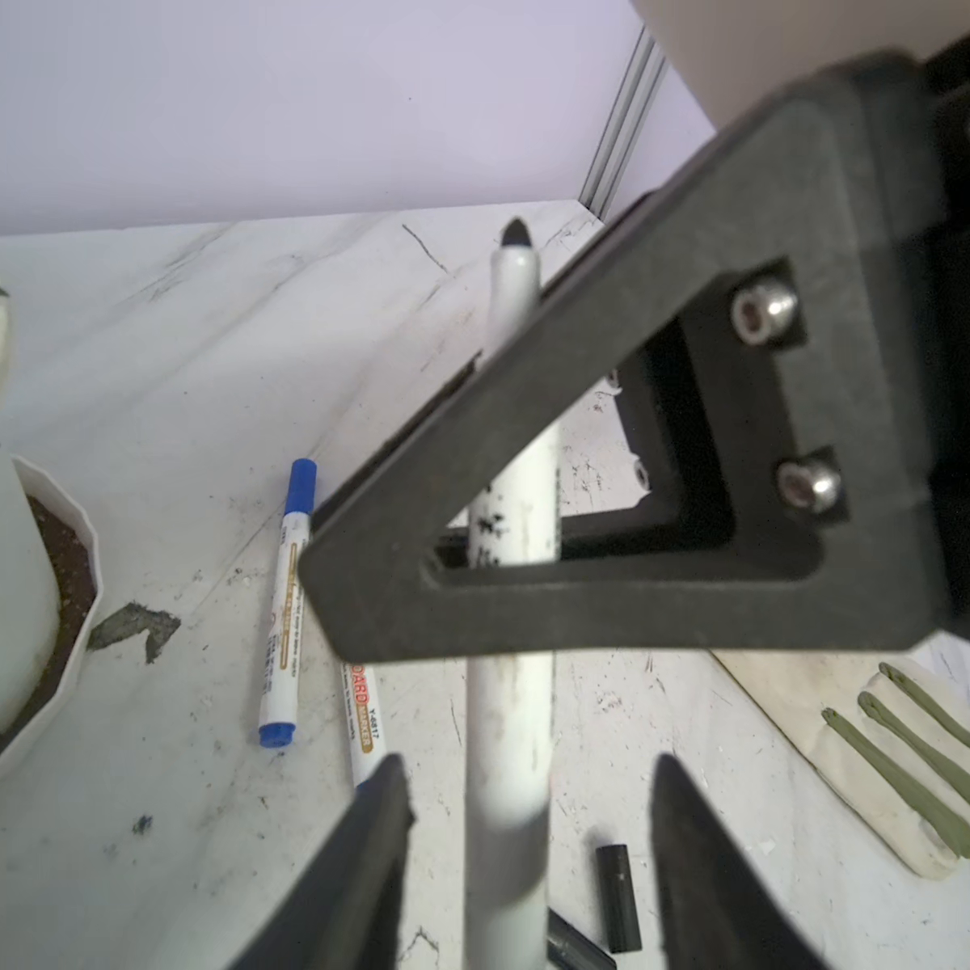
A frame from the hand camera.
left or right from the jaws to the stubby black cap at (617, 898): right
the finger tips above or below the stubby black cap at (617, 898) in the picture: above
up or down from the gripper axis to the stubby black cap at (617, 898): down
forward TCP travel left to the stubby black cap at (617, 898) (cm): 6.6
